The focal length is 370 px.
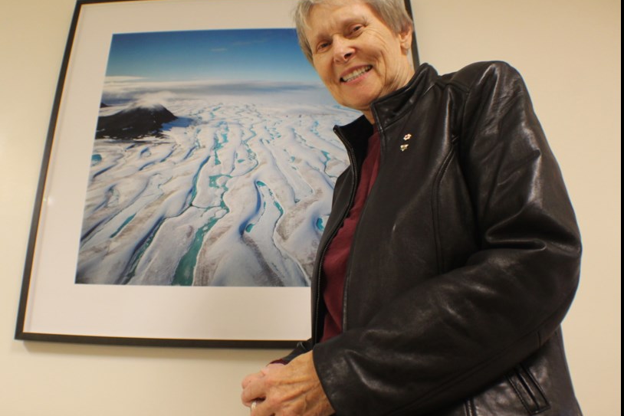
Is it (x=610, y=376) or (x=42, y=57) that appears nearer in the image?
(x=610, y=376)

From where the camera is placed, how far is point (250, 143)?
1290mm

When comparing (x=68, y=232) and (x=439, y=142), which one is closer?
(x=439, y=142)

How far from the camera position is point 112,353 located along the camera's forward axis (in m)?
1.11

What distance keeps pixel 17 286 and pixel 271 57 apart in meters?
1.18

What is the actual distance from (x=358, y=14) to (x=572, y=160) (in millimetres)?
1036

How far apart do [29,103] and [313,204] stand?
3.89 ft

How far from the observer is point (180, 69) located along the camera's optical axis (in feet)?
4.53

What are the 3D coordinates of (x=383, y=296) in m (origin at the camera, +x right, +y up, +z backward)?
(0.10, -0.12, -0.52)

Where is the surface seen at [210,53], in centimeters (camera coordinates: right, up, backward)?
(-39, 59, -139)

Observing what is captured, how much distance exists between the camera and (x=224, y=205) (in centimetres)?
121

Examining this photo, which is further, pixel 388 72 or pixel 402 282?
pixel 388 72

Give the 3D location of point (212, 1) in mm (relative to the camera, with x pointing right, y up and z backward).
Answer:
(-394, 816, -1439)

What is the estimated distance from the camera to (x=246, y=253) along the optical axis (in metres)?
1.15

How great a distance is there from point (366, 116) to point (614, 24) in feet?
4.65

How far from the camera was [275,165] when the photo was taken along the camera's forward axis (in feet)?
4.13

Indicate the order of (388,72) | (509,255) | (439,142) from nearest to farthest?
1. (509,255)
2. (439,142)
3. (388,72)

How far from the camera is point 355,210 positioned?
699 millimetres

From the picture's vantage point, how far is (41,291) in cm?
115

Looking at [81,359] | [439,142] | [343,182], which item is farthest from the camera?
[81,359]

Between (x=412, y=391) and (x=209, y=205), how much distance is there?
923 mm

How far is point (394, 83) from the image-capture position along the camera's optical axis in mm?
766

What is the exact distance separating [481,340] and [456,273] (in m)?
0.08
